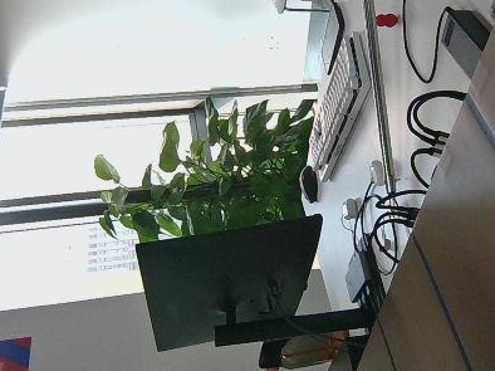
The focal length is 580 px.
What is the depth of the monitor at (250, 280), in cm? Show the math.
Real span ≈ 30.7 cm
Opposite edges: (146, 298), (309, 271)
Span in pixels = sqrt((309 - 146)^2 + (298 - 271)^2) = 165 px
Depth = focal length * real span / span in pixels = 580 * 30.7 / 165 = 107.9 cm
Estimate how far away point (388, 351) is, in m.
0.930
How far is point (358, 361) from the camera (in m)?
1.183
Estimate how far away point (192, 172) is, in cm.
315.6
